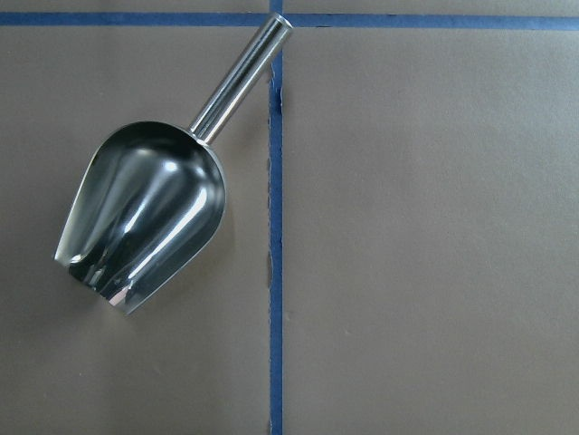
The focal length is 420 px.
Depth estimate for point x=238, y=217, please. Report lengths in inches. 13.0 in
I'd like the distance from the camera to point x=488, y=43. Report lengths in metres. 0.328 m
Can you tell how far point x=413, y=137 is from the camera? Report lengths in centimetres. 33.1 cm
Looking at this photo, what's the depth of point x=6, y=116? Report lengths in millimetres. 321 mm
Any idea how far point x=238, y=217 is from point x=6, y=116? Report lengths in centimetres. 19.4 cm
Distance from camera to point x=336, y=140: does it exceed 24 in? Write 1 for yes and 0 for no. 0
